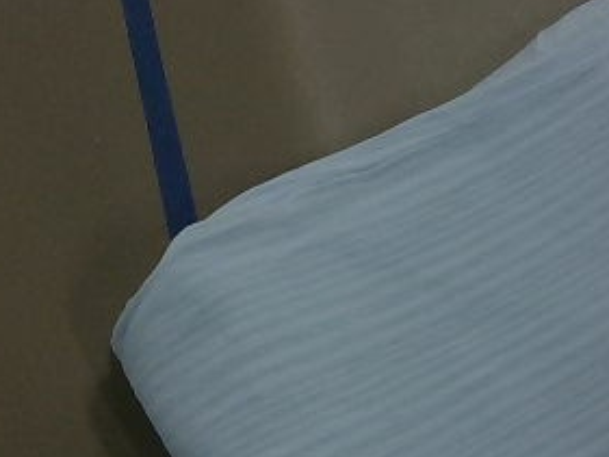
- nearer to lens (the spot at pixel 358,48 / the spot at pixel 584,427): the spot at pixel 584,427
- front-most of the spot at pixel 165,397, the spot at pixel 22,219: the spot at pixel 165,397
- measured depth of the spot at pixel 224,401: 27.6 cm
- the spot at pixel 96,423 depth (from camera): 29.4 cm
